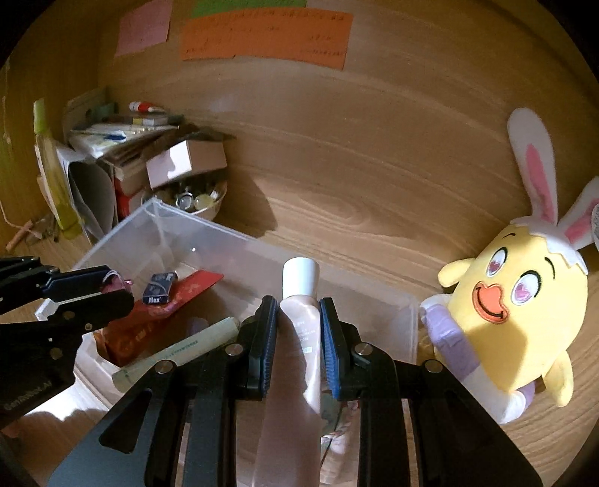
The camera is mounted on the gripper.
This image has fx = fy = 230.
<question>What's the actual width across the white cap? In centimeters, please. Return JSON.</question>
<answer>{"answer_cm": 2.0}</answer>
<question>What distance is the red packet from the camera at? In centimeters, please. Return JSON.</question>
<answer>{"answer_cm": 12.7}</answer>
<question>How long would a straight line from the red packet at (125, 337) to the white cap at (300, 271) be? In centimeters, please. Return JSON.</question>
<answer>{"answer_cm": 13.8}</answer>
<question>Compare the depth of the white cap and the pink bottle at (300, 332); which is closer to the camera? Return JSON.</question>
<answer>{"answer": "pink bottle"}</answer>
